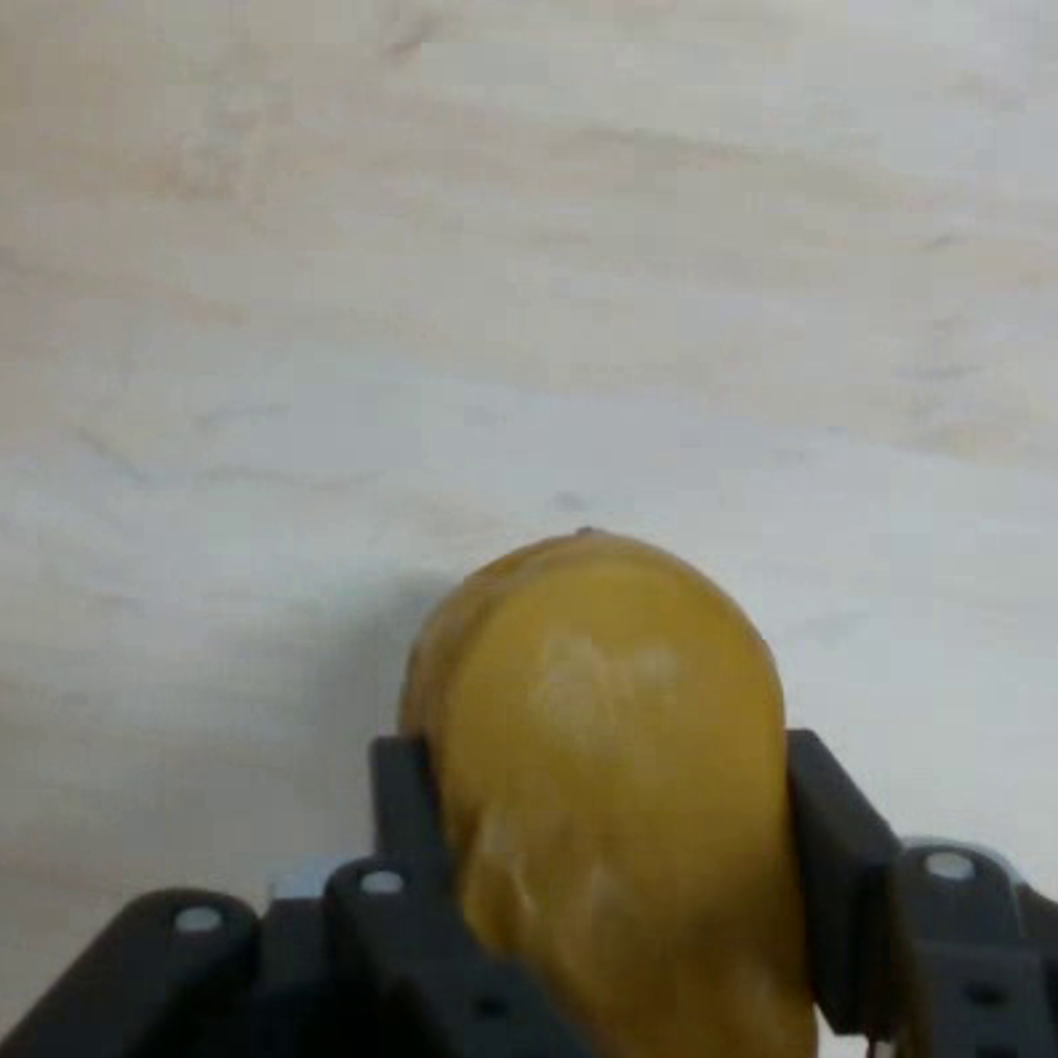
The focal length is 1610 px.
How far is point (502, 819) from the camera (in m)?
0.17
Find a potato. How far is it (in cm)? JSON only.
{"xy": [614, 800], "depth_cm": 16.8}
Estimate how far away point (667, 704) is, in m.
0.17
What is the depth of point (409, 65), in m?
0.31
